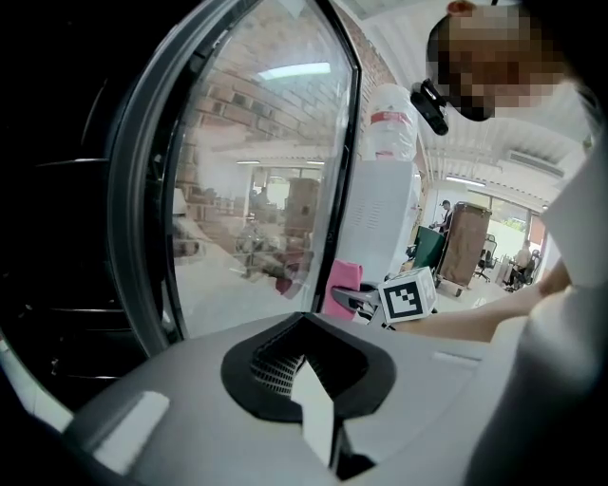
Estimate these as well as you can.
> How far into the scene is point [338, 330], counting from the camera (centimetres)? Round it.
8 cm, roughly.
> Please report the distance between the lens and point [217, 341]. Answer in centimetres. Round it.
It's 6 cm away.
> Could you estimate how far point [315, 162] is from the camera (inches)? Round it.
Point [315, 162] sits about 11 in away.
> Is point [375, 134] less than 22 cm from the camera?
No.
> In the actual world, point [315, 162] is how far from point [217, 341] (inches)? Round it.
That's roughly 12 in.
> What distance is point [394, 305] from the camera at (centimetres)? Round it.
19 cm from the camera.
